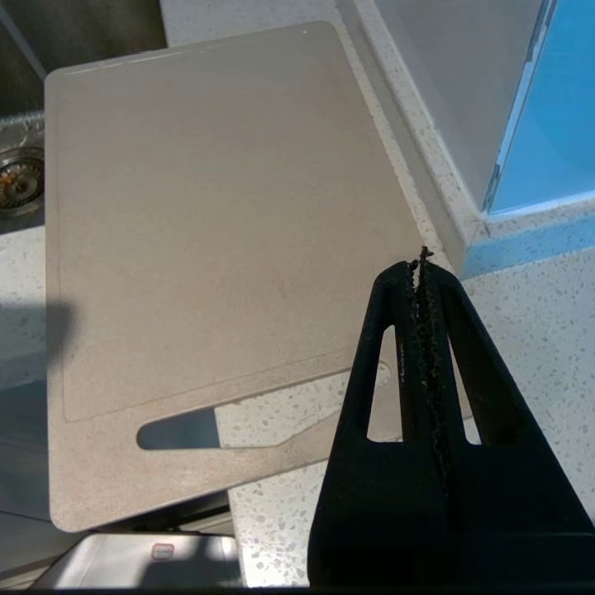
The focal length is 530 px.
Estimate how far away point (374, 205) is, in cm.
37.9
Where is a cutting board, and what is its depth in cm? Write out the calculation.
Position in the image: (205, 223)
Edges: (46, 304), (428, 233)
Size in pixels = √((428 - 46)² + (304 - 233)²) = 389 px
True size ≈ 25.5 cm
Depth = focal length × true size / size in pixels = 530 × 25.5 / 389 = 34.7 cm
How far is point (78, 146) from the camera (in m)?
0.40
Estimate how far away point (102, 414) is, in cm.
30.7
